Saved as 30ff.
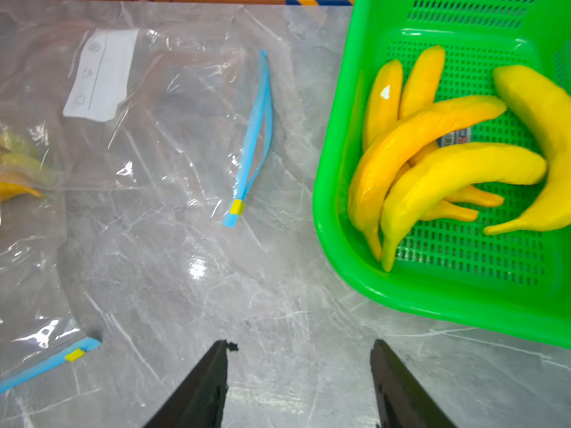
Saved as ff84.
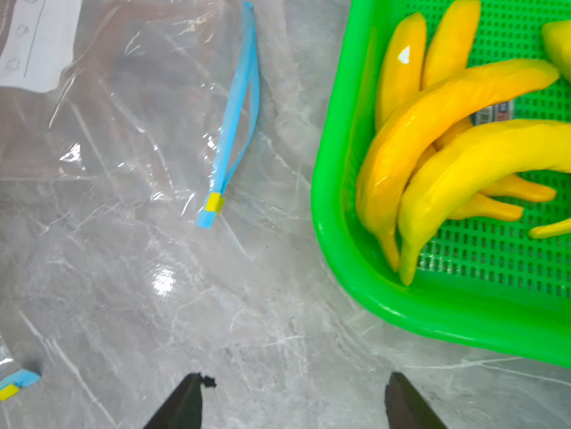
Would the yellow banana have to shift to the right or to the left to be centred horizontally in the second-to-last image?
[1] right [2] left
2
